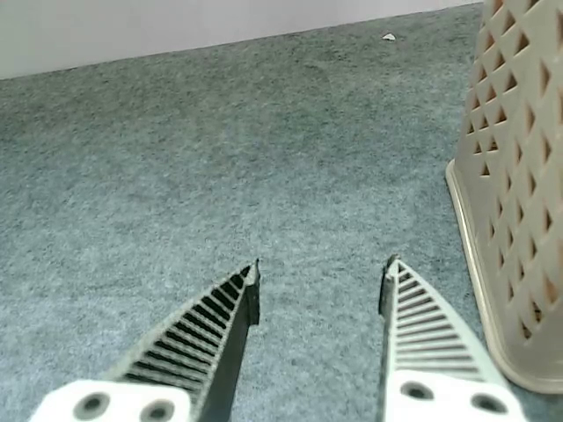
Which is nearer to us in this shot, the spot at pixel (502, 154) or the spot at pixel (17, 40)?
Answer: the spot at pixel (502, 154)
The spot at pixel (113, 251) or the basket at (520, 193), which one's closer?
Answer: the basket at (520, 193)
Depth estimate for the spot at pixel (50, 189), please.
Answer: approx. 30.8 cm
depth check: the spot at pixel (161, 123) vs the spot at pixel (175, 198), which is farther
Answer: the spot at pixel (161, 123)
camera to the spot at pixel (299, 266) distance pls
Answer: approx. 22.5 cm
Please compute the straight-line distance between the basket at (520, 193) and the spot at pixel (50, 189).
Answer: approx. 31.2 cm
